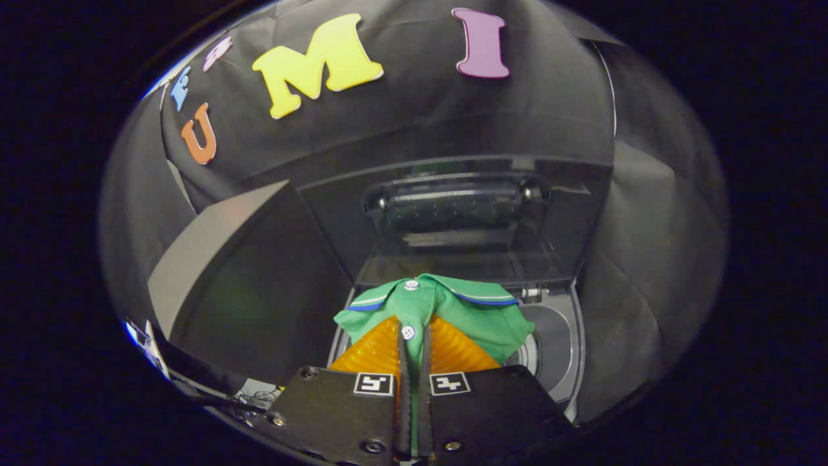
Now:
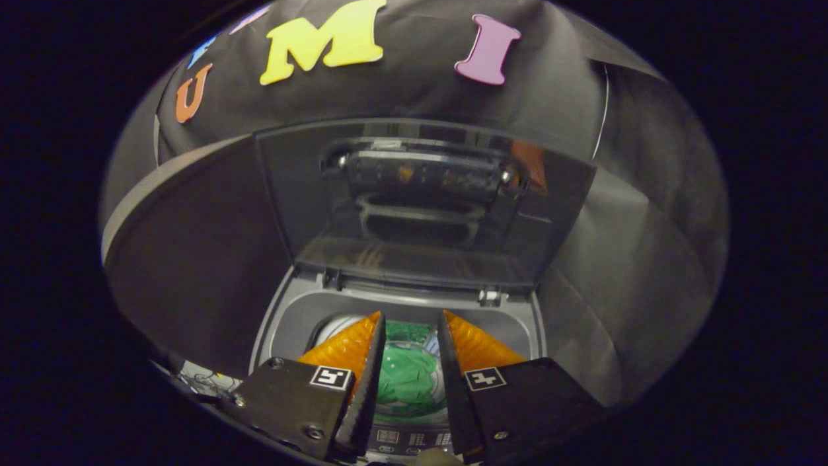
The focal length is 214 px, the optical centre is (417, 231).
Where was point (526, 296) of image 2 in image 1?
[566, 288]
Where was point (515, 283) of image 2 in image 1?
[553, 279]
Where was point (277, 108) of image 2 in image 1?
[299, 138]
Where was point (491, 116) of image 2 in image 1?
[507, 108]
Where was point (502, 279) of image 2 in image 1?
[541, 277]
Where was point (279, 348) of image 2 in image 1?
hidden
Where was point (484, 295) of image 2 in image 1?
[526, 292]
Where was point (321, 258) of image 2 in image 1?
[377, 279]
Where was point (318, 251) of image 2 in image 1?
[372, 273]
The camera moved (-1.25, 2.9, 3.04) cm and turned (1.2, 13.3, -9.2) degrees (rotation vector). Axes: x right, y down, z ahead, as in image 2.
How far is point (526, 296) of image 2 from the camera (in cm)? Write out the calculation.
Match in image 1: (566, 288)
Lens distortion: too large to triangulate
Depth by eye ≈ 25.9 cm
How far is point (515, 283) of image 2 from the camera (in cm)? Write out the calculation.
Match in image 1: (553, 279)
Lens distortion: too large to triangulate
Depth by eye ≈ 25.7 cm
